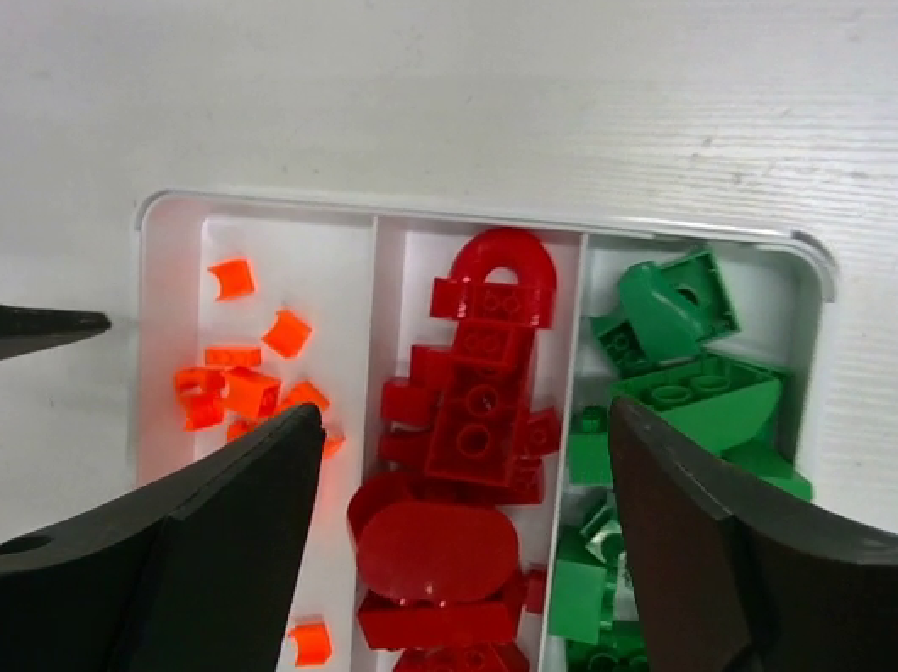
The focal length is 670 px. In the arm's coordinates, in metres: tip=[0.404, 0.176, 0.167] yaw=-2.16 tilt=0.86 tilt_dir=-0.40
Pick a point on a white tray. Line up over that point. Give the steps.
White tray: at (351, 264)
Going straight down, the gripper lands at: (544, 366)
Offset right in the picture ≈ -0.084 m
Offset up in the picture ≈ 0.043 m
Picture right, in the arm's axes = (cos(yaw), sin(yaw)) = (cos(-2.16), sin(-2.16)) = (-0.556, -0.831)
Picture up, in the arm's axes = (-sin(yaw), cos(yaw)) = (0.831, -0.556)
Move = offset right × picture right + offset up × picture up = -0.084 × (-0.556, -0.831) + 0.043 × (0.831, -0.556) = (0.082, 0.046) m
Target = tip + move = (0.404, 0.176) + (0.082, 0.046) = (0.486, 0.222) m
Distance to move = √(0.082² + 0.046²) = 0.094 m
Lined up already (within 0.02 m)? 0.094 ≥ 0.02, so no
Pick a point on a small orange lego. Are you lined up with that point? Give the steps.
Small orange lego: at (309, 635)
Going straight down, the gripper lands at: (544, 366)
Offset right in the picture ≈ -0.114 m
Offset up in the picture ≈ -0.129 m
Picture right, in the arm's axes = (cos(yaw), sin(yaw)) = (cos(-2.16), sin(-2.16)) = (-0.556, -0.831)
Picture up, in the arm's axes = (-sin(yaw), cos(yaw)) = (0.831, -0.556)
Move = offset right × picture right + offset up × picture up = -0.114 × (-0.556, -0.831) + (-0.129) × (0.831, -0.556) = (-0.044, 0.166) m
Target = tip + move = (0.404, 0.176) + (-0.044, 0.166) = (0.360, 0.342) m
Distance to move = √((-0.044)² + 0.166²) = 0.172 m
Lined up (within 0.02 m)? 0.172 ≥ 0.02, so no
